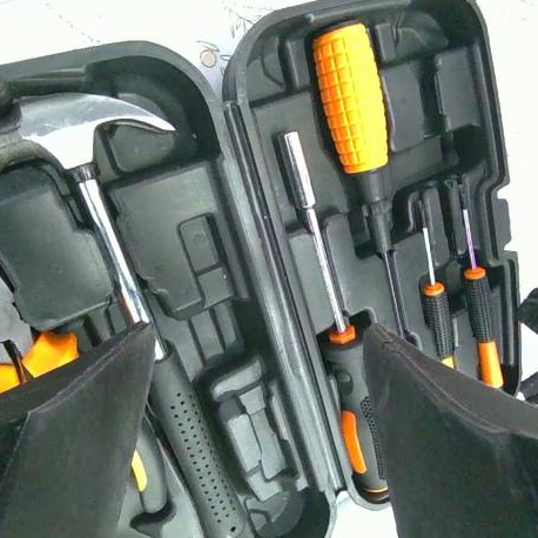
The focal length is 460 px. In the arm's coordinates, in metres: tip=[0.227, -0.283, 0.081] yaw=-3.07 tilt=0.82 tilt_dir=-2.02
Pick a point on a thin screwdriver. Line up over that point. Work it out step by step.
Thin screwdriver: at (475, 275)
Going straight down, the gripper lands at: (205, 301)
Gap right in the picture: about 0.160 m
Gap up in the picture: about -0.002 m
Picture right, in the arm's axes = (cos(yaw), sin(yaw)) = (cos(-3.07), sin(-3.07)) = (-0.997, -0.072)
Picture up, in the arm's axes = (-sin(yaw), cos(yaw)) = (0.072, -0.997)
Move = gap right * picture right + gap up * picture up = 0.160 * (-0.997, -0.072) + (-0.002) * (0.072, -0.997) = (-0.160, -0.010) m
Target = tip + move = (0.227, -0.283) + (-0.160, -0.010) = (0.067, -0.293) m
Length of the move = sqrt((-0.160)^2 + (-0.010)^2) = 0.160 m
Lined up before moving (within 0.02 m)? 0.160 >= 0.02, so no
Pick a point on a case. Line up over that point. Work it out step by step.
Case: at (220, 248)
Going straight down, the gripper lands at: (205, 301)
Gap right in the picture: about 0.007 m
Gap up in the picture: about 0.022 m
Picture right, in the arm's axes = (cos(yaw), sin(yaw)) = (cos(-3.07), sin(-3.07)) = (-0.997, -0.072)
Picture up, in the arm's axes = (-sin(yaw), cos(yaw)) = (0.072, -0.997)
Move = gap right * picture right + gap up * picture up = 0.007 * (-0.997, -0.072) + 0.022 * (0.072, -0.997) = (-0.005, -0.022) m
Target = tip + move = (0.227, -0.283) + (-0.005, -0.022) = (0.222, -0.305) m
Length of the move = sqrt((-0.005)^2 + (-0.022)^2) = 0.023 m
Lined up before moving (within 0.02 m)? 0.023 >= 0.02, so no
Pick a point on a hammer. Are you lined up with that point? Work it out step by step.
Hammer: at (52, 128)
Going straight down, the gripper lands at: (205, 301)
Gap right in the picture: about -0.053 m
Gap up in the picture: about 0.066 m
Picture right, in the arm's axes = (cos(yaw), sin(yaw)) = (cos(-3.07), sin(-3.07)) = (-0.997, -0.072)
Picture up, in the arm's axes = (-sin(yaw), cos(yaw)) = (0.072, -0.997)
Move = gap right * picture right + gap up * picture up = -0.053 * (-0.997, -0.072) + 0.066 * (0.072, -0.997) = (0.058, -0.062) m
Target = tip + move = (0.227, -0.283) + (0.058, -0.062) = (0.285, -0.345) m
Length of the move = sqrt(0.058^2 + (-0.062)^2) = 0.085 m
Lined up (within 0.02 m)? 0.085 >= 0.02, so no
